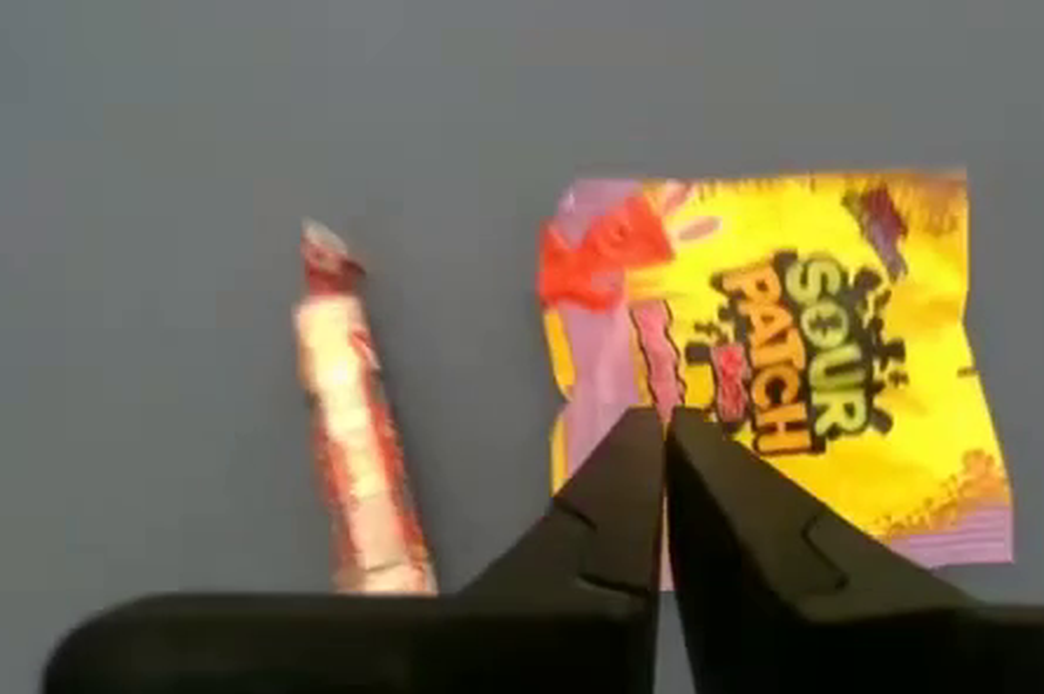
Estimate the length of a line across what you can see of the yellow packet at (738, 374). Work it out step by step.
Real size ≈ 7.6 cm
Opposite edges: (555, 379), (977, 368)
Apparent size = √((977 - 555)² + (379 - 368)²) = 422 px
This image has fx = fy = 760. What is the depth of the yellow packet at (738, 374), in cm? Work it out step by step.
Distance = focal length · real size / apparent size = 760 · 7.6 / 422 = 13.7 cm
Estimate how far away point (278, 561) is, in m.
0.14
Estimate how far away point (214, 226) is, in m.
0.15
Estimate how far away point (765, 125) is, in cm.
15.3
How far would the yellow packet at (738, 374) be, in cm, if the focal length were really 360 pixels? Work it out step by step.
Distance = focal length · real size / apparent size = 360 · 7.6 / 422 = 6.5 cm
